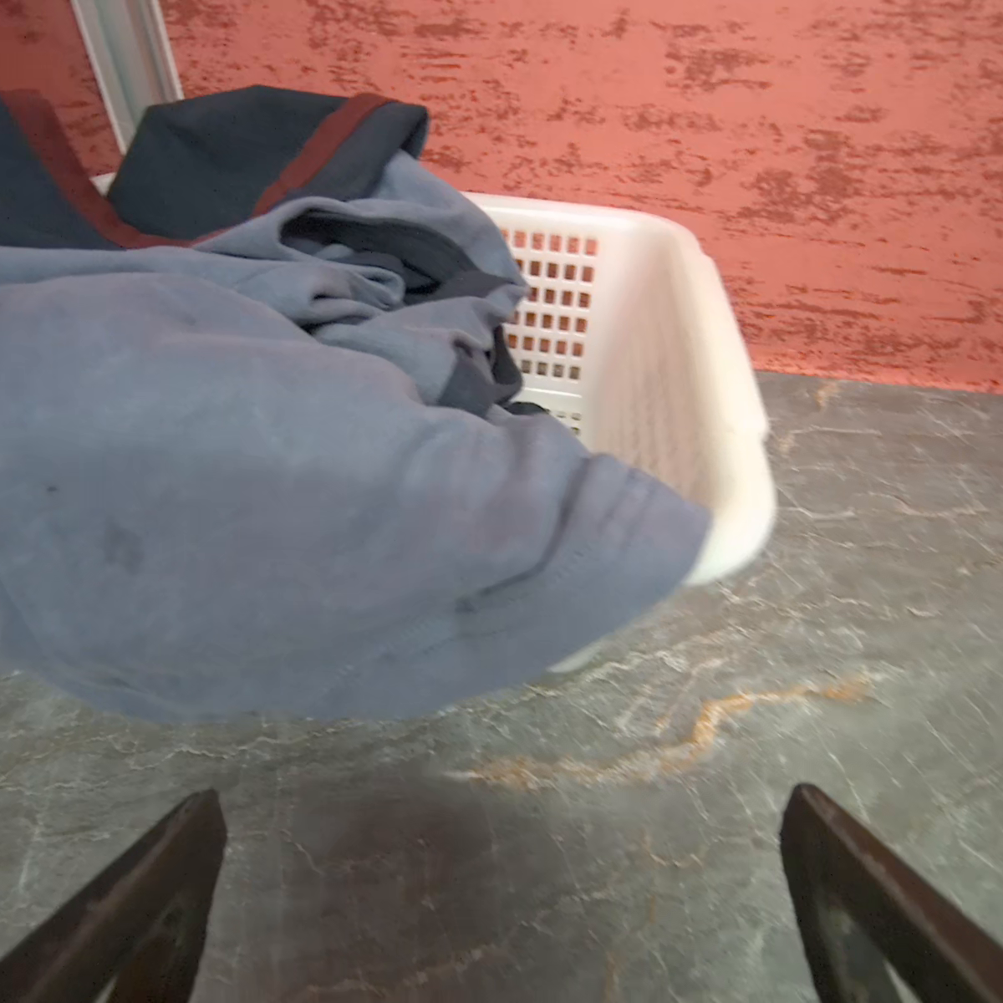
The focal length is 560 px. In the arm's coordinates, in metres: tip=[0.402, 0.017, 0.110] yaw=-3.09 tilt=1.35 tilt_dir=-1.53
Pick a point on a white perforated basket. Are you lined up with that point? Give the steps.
White perforated basket: at (677, 348)
Where the gripper would land if it went straight down: (482, 988)
Gap right in the picture ≈ 0.079 m
Gap up in the picture ≈ 0.182 m
Picture right, in the arm's axes = (cos(yaw), sin(yaw)) = (cos(-3.09), sin(-3.09)) = (-0.999, -0.052)
Picture up, in the arm's axes = (-sin(yaw), cos(yaw)) = (0.052, -0.999)
Move = gap right × picture right + gap up × picture up = 0.079 × (-0.999, -0.052) + 0.182 × (0.052, -0.999) = (-0.069, -0.186) m
Target = tip + move = (0.402, 0.017) + (-0.069, -0.186) = (0.333, -0.169) m
Distance to move = √((-0.069)² + (-0.186)²) = 0.198 m
Lined up (within 0.02 m)? 0.198 ≥ 0.02, so no
